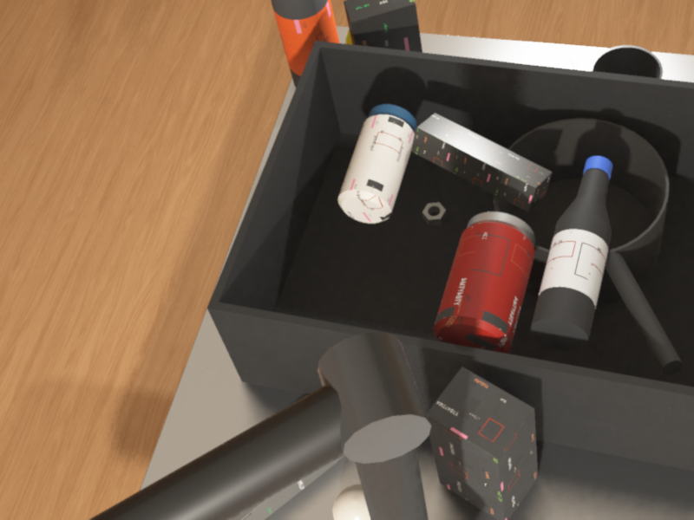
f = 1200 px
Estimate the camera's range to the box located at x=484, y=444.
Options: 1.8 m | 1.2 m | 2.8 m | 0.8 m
1.2 m
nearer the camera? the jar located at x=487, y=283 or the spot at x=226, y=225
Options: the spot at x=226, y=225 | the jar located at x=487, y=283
the jar located at x=487, y=283
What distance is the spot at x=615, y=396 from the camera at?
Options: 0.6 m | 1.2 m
1.2 m
